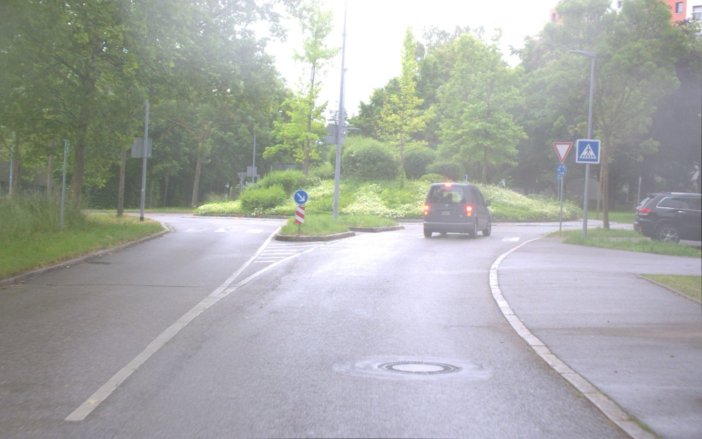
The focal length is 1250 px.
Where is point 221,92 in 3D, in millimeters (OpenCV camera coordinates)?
(-4007, -3838, 39499)

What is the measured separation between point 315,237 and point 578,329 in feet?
74.5

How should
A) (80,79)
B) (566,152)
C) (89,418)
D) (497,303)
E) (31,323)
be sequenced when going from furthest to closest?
(566,152)
(80,79)
(497,303)
(31,323)
(89,418)

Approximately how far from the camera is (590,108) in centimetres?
4667

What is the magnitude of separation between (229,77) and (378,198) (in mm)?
25024

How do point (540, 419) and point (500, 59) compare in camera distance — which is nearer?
point (540, 419)

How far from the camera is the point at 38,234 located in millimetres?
29586

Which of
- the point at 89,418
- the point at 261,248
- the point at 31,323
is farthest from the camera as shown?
the point at 261,248

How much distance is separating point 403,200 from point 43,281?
127 feet

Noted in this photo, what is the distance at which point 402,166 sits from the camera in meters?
63.0

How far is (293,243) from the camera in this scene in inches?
1436

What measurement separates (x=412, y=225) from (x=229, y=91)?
446 inches

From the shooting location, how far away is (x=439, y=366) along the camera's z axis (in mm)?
11423

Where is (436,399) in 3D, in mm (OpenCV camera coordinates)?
(677, 1410, 9656)

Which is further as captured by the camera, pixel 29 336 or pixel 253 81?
pixel 253 81

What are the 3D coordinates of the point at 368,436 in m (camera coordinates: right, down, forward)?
(0.13, 1.43, 8.18)

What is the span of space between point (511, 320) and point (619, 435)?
25.4 feet

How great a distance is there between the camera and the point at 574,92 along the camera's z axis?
46019 millimetres

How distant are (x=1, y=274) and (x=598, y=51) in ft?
99.6

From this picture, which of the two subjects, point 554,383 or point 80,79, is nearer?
point 554,383

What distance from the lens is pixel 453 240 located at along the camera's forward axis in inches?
1578

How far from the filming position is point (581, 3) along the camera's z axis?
47215mm

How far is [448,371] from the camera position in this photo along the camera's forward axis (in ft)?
36.9
